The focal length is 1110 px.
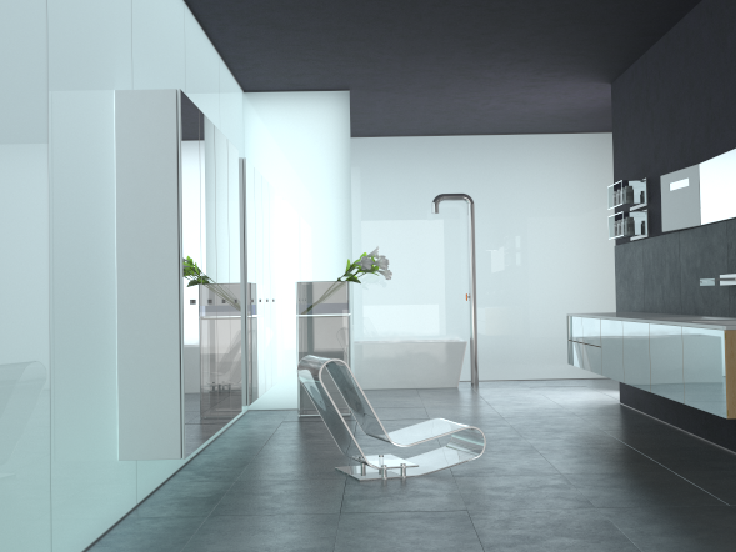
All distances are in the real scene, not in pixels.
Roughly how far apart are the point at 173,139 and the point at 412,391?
9.14m

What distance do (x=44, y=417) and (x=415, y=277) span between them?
1198cm

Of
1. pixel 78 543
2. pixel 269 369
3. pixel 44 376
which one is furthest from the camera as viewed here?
pixel 269 369

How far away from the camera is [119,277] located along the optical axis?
6.64m

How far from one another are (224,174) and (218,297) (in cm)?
104

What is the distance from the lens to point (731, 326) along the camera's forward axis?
261 inches

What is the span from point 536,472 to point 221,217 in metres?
2.99

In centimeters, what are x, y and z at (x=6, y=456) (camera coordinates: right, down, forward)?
(-151, 75, 466)

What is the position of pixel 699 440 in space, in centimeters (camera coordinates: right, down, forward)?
(289, 143, 964)

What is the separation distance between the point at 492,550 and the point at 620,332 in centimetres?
425

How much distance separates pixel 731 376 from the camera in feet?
21.7

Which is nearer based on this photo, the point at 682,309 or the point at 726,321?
the point at 726,321

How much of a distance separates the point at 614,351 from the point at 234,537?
15.6 feet

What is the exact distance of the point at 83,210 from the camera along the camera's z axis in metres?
5.92

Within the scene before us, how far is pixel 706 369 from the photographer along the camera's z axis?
701cm

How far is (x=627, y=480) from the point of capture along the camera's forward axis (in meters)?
7.66

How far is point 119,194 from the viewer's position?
6.65 m

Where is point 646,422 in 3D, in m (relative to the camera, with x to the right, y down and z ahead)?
(2.78, 1.46, 11.02)

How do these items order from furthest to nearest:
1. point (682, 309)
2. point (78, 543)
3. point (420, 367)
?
point (420, 367) → point (682, 309) → point (78, 543)

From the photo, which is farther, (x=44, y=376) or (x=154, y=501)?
(x=154, y=501)

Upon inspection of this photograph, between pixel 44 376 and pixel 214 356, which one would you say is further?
pixel 214 356

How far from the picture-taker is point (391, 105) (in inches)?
563

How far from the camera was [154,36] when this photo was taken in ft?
25.9
